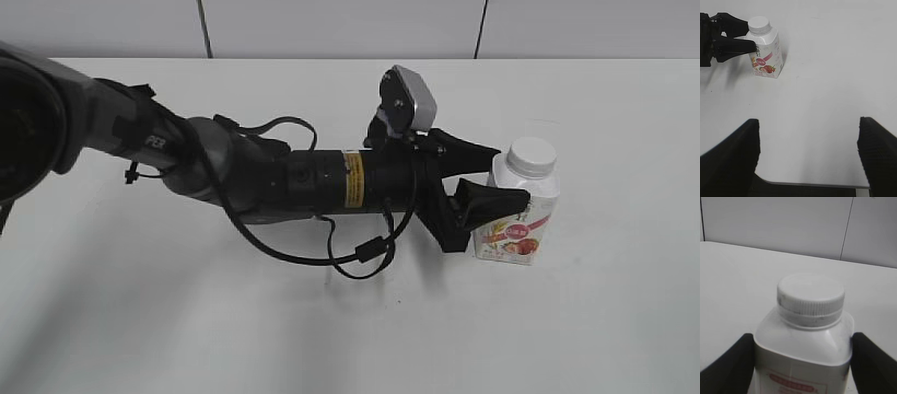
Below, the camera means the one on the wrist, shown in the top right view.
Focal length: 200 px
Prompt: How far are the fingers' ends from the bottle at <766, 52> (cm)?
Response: 29.2 cm

